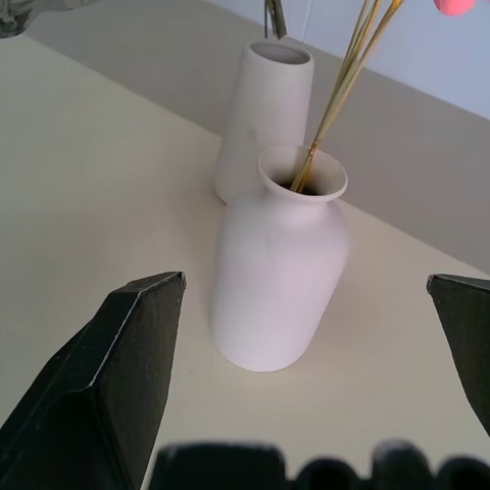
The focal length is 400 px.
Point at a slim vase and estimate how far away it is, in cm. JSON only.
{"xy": [263, 113], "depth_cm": 32.3}
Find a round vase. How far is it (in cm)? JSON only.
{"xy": [276, 270], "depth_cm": 22.0}
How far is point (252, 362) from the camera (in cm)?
27.5
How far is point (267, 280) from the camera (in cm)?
22.5
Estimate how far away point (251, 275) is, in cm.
22.7
